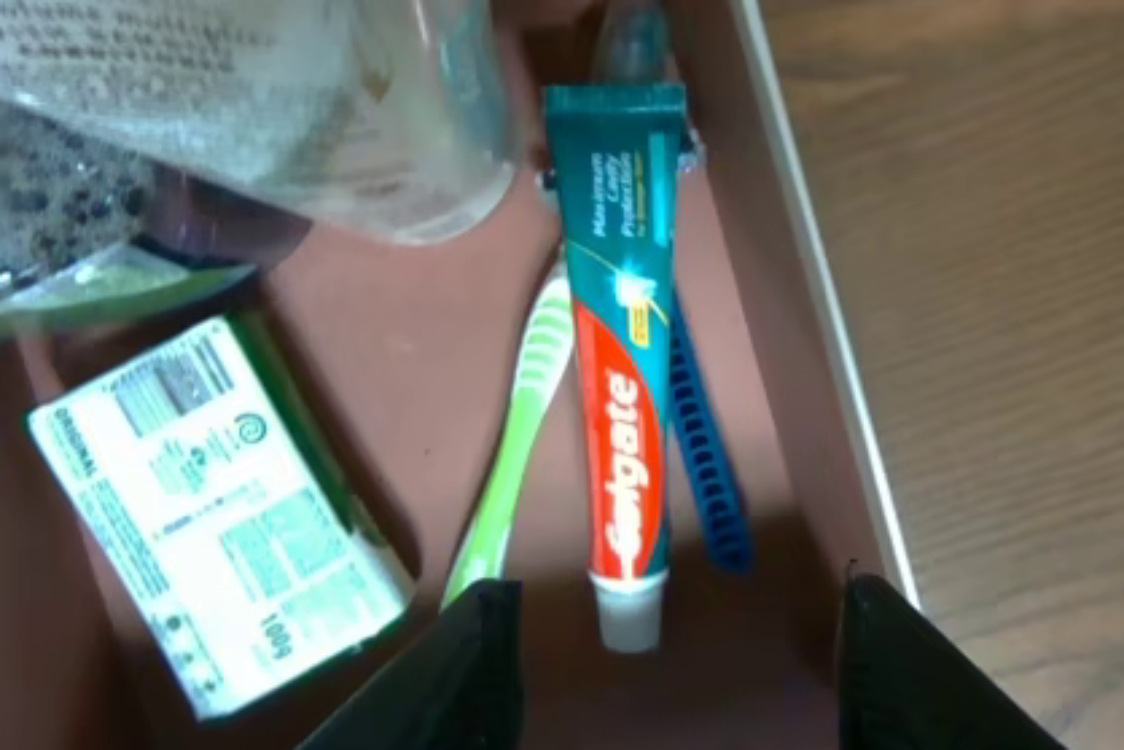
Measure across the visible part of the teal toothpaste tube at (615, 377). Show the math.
True size ≈ 14.8 cm
Edges: (615, 87), (615, 649)
Size in the image = 649 − 87 = 562 px
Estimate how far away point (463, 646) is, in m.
0.08
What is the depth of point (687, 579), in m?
0.24
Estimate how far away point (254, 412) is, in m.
0.21
